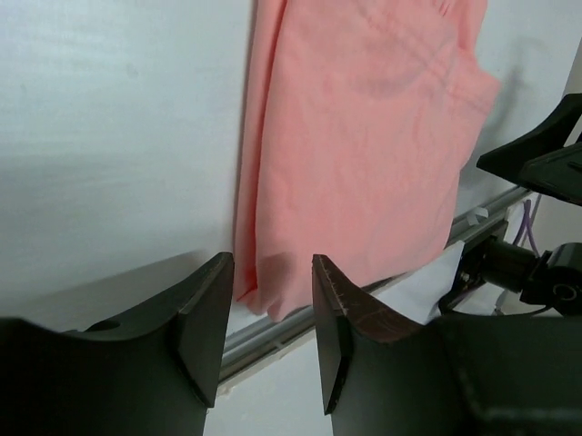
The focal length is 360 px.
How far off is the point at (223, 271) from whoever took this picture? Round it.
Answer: 12 cm from the camera.
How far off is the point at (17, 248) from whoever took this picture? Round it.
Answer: 11 cm from the camera.
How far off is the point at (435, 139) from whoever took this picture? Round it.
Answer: 25 cm from the camera.
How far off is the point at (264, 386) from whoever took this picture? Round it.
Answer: 23 cm from the camera.
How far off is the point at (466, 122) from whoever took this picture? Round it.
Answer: 28 cm from the camera.
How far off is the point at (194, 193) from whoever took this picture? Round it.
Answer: 15 cm from the camera.
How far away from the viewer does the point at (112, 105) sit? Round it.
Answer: Close to 11 cm.
